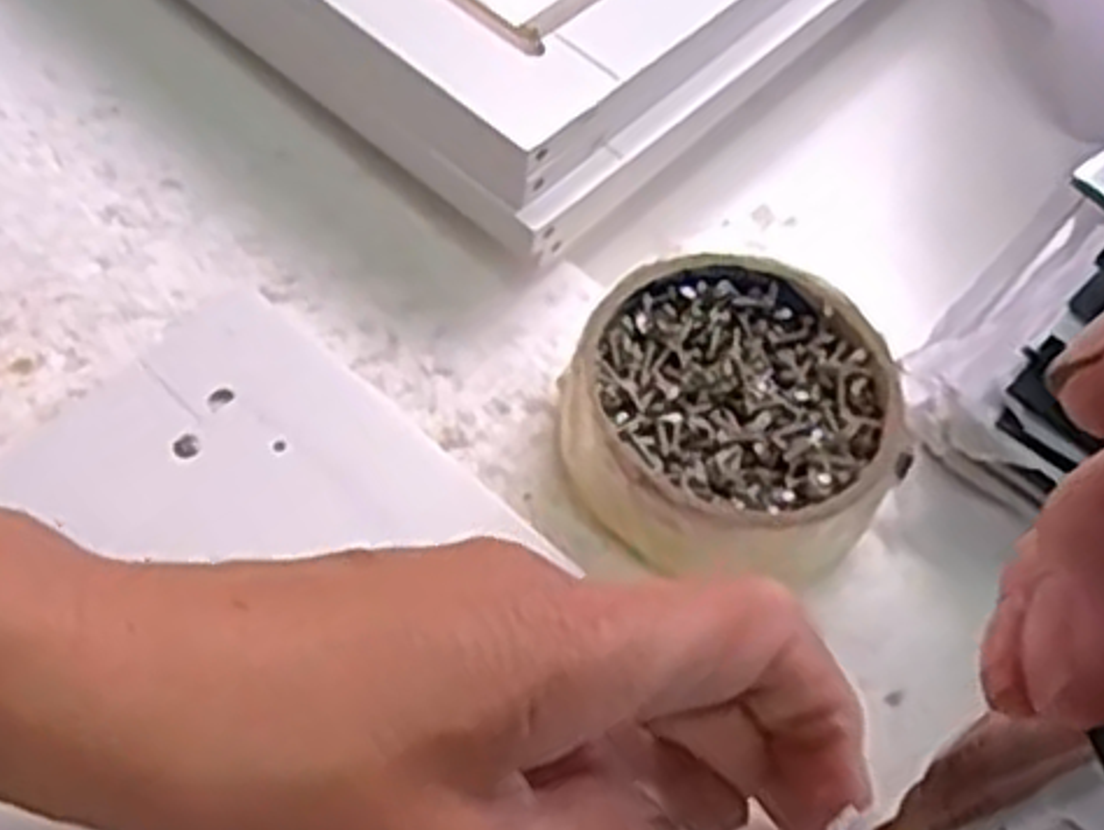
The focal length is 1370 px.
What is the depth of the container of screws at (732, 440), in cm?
36.3
